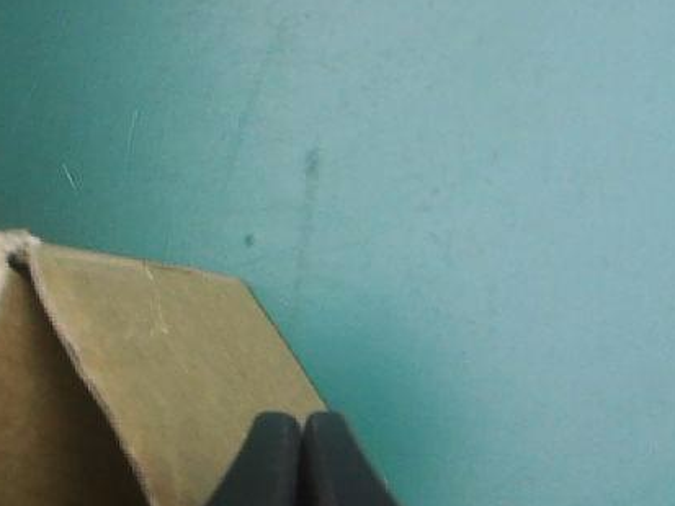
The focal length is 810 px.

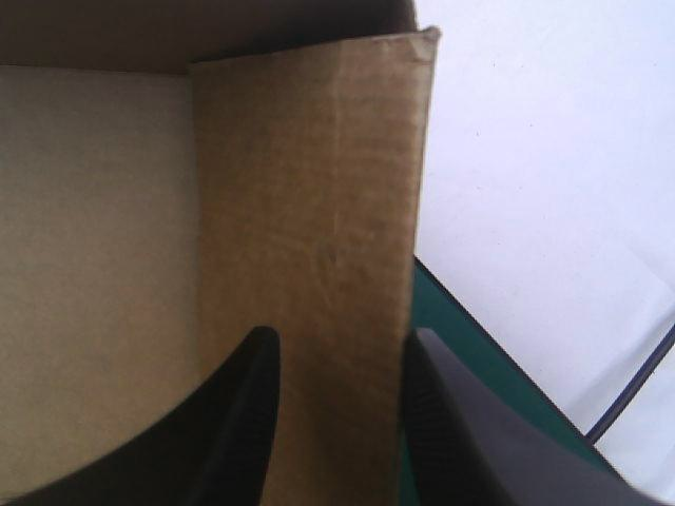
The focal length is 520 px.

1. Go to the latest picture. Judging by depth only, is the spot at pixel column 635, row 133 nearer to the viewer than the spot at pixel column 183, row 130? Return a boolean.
False
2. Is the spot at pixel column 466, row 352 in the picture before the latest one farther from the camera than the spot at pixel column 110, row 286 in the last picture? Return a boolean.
True
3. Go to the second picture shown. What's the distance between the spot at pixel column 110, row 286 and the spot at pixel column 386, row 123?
15.9 centimetres.
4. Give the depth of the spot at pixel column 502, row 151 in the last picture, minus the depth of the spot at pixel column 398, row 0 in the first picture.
-6.7 centimetres.
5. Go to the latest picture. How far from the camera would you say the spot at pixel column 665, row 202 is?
26.4 centimetres.
